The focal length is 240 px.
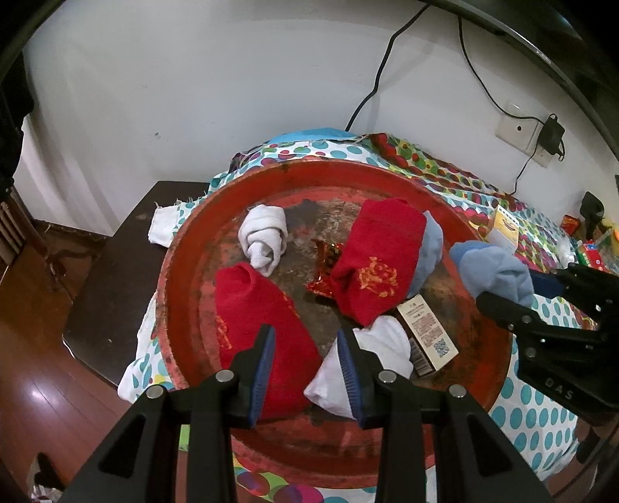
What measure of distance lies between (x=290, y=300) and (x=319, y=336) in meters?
0.041

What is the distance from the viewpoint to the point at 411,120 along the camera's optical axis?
336mm

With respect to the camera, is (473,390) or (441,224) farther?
(441,224)

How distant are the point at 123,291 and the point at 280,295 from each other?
1.228ft

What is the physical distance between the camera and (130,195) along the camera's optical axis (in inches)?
24.37

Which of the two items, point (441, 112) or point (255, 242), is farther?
point (441, 112)

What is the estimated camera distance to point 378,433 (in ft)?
0.458

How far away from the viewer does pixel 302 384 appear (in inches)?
5.52

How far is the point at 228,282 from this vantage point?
14.9 cm

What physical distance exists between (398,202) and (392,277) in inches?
2.47

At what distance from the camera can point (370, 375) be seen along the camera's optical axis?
0.258ft

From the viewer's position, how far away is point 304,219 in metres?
0.262

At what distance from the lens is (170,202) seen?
48.6cm

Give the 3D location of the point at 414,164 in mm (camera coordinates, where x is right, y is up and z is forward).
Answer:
(197, 184, 366)

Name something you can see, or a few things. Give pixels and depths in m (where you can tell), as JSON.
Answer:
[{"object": "small printed box", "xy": [430, 333], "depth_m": 0.159}, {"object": "charger", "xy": [549, 132]}, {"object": "round red tray", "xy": [182, 271], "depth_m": 0.189}, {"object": "dark side table", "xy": [116, 271], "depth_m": 0.369}, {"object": "red foil wrapper", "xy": [325, 267], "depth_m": 0.199}]

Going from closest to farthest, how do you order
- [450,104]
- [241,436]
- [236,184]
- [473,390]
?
[241,436] → [473,390] → [236,184] → [450,104]

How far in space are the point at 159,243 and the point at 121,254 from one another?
0.340 ft

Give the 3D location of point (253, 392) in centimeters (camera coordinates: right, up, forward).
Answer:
(-1.8, -4.3, 7.1)
